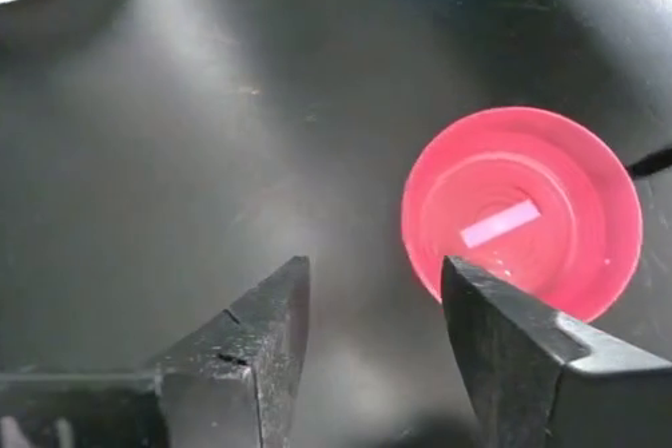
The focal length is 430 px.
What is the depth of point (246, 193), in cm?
28.4
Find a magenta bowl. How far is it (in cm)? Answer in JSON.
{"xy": [585, 218], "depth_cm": 24.5}
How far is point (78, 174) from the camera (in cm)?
30.0
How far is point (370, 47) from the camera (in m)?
0.290
